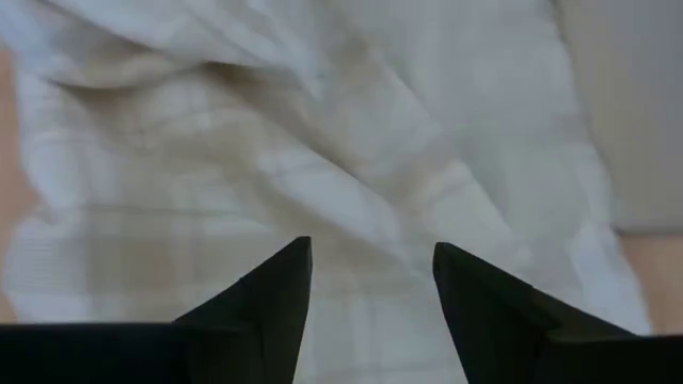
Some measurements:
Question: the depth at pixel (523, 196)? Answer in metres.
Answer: 0.193

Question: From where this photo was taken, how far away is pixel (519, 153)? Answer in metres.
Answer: 0.197

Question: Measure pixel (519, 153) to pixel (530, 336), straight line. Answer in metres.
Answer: 0.160

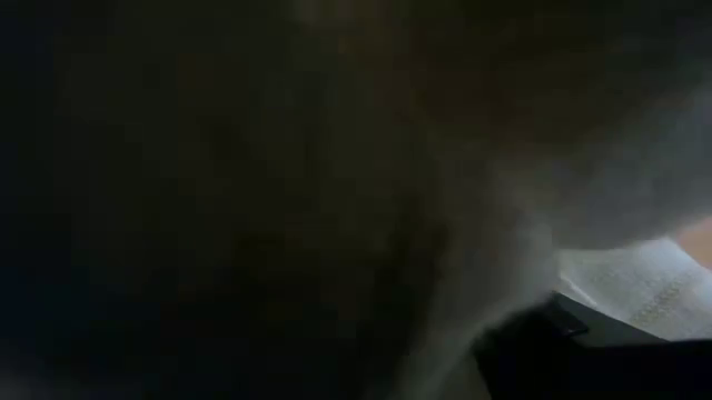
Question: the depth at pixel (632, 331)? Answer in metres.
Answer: 0.060

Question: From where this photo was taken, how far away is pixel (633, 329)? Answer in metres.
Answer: 0.061

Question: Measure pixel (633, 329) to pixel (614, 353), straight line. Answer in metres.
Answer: 0.016

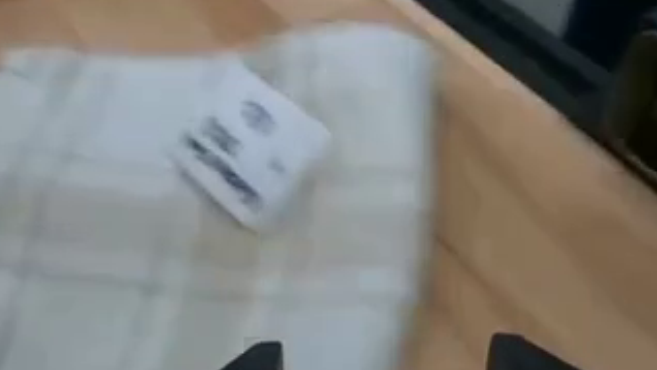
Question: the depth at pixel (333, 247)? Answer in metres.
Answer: 0.196

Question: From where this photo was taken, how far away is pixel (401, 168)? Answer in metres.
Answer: 0.201

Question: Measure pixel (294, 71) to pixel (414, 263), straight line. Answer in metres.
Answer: 0.076

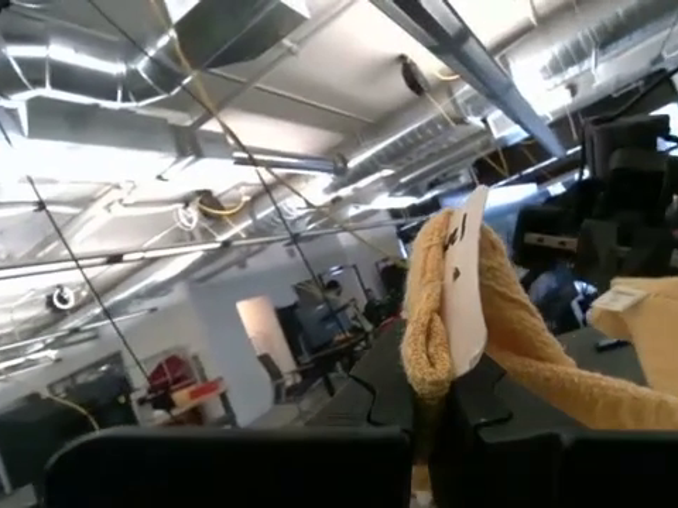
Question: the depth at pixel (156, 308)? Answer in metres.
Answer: 4.916

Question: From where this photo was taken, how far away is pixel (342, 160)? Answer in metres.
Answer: 4.357

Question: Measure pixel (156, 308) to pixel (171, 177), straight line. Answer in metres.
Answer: 1.937

